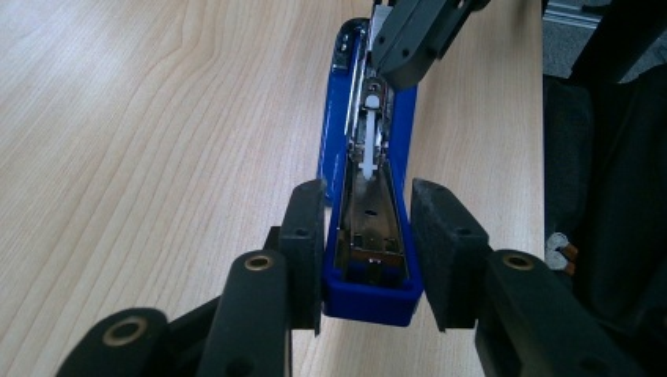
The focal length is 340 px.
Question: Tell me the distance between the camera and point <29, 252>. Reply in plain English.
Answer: In this image, the depth of point <29, 252> is roughly 7.1 inches.

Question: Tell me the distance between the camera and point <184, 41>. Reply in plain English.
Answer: In this image, the depth of point <184, 41> is roughly 9.4 inches.

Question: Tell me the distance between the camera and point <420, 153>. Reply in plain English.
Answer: In this image, the depth of point <420, 153> is roughly 8.2 inches.

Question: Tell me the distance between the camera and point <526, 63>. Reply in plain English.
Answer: In this image, the depth of point <526, 63> is roughly 9.3 inches.

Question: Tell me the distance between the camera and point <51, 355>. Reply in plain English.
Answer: In this image, the depth of point <51, 355> is roughly 6.4 inches.

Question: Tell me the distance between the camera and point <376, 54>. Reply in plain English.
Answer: In this image, the depth of point <376, 54> is roughly 5.3 inches.

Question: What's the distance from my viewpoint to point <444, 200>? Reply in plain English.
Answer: By my estimate, point <444, 200> is 3.4 inches from the camera.

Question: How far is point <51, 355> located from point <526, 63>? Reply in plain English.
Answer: The direct distance between point <51, 355> and point <526, 63> works out to 12.9 inches.

